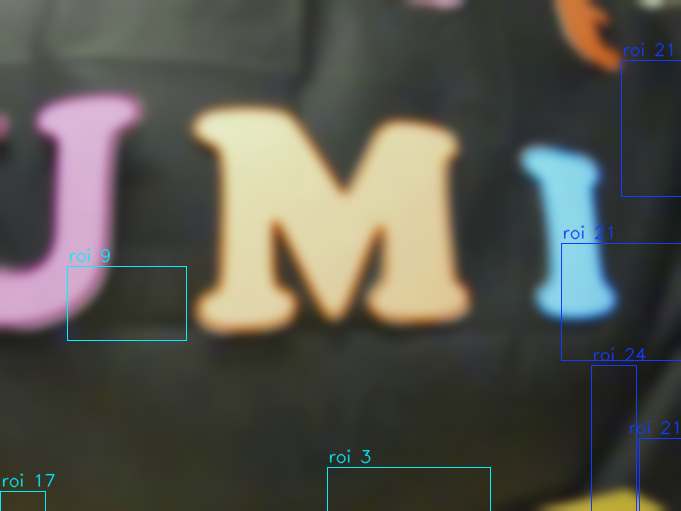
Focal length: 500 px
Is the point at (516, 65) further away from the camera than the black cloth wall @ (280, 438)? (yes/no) yes
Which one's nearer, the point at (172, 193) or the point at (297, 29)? The point at (172, 193) is the nearer one.
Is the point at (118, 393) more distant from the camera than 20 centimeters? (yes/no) yes
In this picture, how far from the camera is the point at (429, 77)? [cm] Approximately 67.6 centimeters.
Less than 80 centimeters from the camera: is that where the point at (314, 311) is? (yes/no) yes
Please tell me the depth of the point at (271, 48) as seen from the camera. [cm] 61.7 centimeters from the camera.
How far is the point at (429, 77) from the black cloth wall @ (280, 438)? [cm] They're about 59.6 centimeters apart.
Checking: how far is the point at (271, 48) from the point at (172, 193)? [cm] Roughly 28.1 centimeters.
